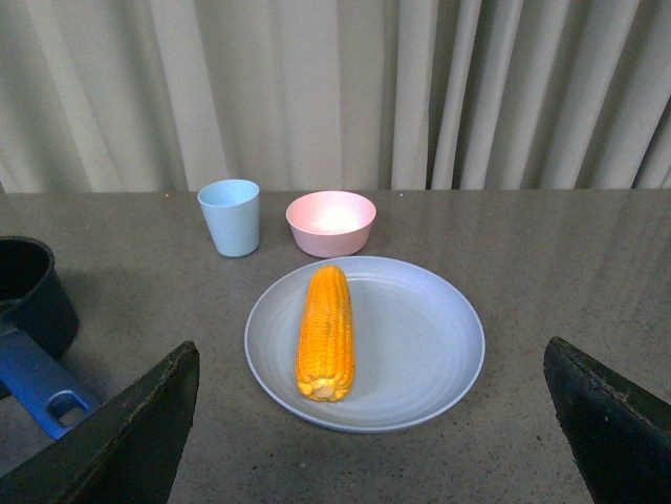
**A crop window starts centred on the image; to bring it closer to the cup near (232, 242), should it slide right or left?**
Left.

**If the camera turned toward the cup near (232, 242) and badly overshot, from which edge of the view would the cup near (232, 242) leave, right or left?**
Right.

